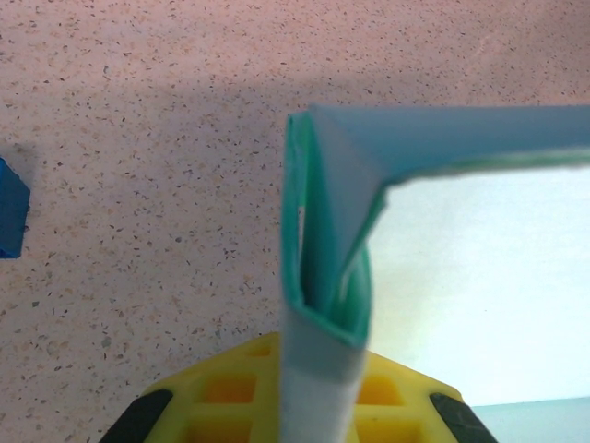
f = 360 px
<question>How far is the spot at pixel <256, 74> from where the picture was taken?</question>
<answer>26.3 centimetres.</answer>
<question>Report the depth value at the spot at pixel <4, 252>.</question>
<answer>17.0 centimetres.</answer>
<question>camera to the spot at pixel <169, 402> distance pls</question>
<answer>5.9 centimetres.</answer>
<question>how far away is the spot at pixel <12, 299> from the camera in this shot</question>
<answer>17.3 centimetres.</answer>
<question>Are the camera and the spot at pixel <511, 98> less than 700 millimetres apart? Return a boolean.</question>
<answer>True</answer>
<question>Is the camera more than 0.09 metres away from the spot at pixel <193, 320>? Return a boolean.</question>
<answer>True</answer>
